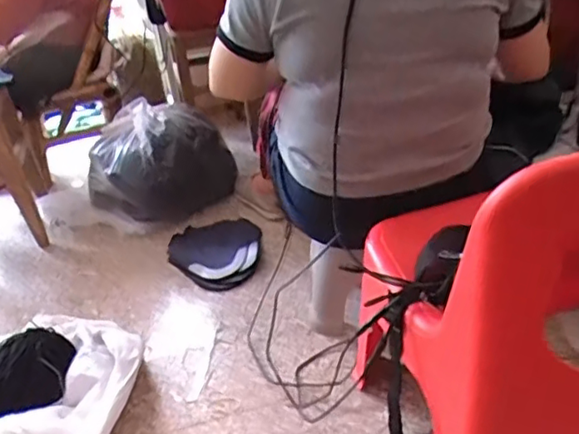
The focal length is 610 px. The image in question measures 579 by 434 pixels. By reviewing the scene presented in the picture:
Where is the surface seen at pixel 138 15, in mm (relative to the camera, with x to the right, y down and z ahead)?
(-574, -767, 2330)

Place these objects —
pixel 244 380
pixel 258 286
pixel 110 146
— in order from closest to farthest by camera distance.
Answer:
pixel 244 380 < pixel 258 286 < pixel 110 146

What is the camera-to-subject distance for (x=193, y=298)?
140.1 centimetres

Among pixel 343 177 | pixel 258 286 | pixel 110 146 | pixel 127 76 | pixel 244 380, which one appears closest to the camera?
pixel 343 177

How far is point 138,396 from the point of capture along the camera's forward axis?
117.2cm

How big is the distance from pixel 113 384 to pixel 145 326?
0.870 ft

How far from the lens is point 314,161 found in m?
1.01

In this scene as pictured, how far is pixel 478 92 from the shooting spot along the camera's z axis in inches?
41.66

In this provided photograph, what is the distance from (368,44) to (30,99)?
51.83 inches

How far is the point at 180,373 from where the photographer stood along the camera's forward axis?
120.9 cm

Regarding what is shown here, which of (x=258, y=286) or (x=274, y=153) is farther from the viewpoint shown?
(x=258, y=286)

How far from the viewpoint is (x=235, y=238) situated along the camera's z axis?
5.256 feet

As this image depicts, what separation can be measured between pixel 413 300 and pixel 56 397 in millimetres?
705

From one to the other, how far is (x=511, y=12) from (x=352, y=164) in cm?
36.2

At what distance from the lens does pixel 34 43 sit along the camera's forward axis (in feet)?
5.91

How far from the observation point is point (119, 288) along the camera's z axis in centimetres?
147.4

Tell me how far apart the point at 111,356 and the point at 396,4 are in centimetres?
78.0

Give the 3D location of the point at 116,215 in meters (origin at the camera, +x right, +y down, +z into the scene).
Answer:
(-0.477, -0.003, 1.686)

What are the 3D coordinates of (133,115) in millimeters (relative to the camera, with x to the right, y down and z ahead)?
(-411, -266, 1614)

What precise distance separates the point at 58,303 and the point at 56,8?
864 mm

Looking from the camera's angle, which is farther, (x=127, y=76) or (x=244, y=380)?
(x=127, y=76)

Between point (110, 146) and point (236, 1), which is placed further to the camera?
point (110, 146)

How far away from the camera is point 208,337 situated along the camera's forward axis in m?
1.28
